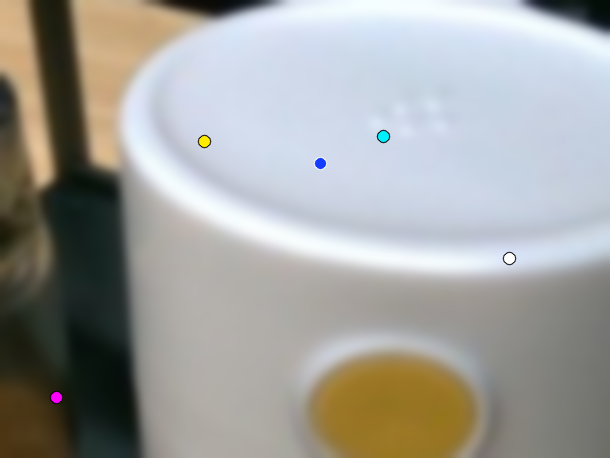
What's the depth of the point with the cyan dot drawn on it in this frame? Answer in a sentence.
The distance from the camera to the point with the cyan dot drawn on it is 9.5 cm.
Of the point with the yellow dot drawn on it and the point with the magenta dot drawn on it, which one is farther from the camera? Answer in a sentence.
Of the point with the magenta dot drawn on it and the point with the yellow dot drawn on it, the camera is farther from the point with the magenta dot drawn on it.
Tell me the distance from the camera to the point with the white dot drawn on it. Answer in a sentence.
Measured from the camera, the point with the white dot drawn on it is 8.0 cm away.
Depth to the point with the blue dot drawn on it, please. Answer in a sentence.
In this image, the depth of the point with the blue dot drawn on it is roughly 9.0 cm.
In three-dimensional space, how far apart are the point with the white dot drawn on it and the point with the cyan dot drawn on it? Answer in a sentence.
Straight-line distance, the point with the white dot drawn on it to the point with the cyan dot drawn on it: 2.1 cm.
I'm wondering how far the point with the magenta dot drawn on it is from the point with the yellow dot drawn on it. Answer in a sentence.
A string stretched from the point with the yellow dot drawn on it to the point with the magenta dot drawn on it would measure 10.0 cm.
